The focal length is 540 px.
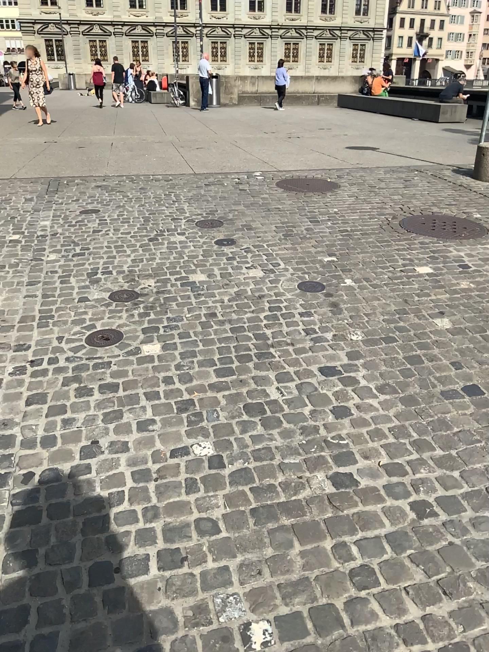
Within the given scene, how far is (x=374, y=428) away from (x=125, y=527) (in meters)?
1.09

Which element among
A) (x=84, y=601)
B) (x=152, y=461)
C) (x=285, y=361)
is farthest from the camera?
(x=285, y=361)

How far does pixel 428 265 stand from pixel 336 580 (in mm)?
2764

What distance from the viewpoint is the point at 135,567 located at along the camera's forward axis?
1.70 metres

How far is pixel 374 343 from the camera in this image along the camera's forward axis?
115 inches

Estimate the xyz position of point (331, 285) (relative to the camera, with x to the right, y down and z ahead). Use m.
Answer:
(0.58, -0.22, 3.60)

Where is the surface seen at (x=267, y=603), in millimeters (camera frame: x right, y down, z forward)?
(70, 837, 1595)

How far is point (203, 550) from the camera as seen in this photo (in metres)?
1.76

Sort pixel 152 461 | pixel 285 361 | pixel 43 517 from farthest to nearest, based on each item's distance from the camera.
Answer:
pixel 285 361 > pixel 152 461 > pixel 43 517

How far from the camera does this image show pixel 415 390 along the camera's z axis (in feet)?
8.34

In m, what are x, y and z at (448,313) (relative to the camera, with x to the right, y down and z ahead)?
(1.22, -0.03, 3.23)

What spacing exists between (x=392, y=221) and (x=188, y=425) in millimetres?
3240

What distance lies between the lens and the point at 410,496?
6.43ft

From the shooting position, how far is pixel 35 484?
6.59ft

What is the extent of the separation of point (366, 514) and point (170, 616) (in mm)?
740

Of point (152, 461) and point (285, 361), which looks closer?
point (152, 461)

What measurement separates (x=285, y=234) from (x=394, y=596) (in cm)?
325

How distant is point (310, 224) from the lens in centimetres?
473

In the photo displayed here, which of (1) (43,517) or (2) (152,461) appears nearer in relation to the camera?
(1) (43,517)

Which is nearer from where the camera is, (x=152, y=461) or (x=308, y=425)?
(x=152, y=461)

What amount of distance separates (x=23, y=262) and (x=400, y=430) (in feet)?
9.41

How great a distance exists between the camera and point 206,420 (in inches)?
92.5

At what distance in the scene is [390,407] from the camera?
95.5 inches
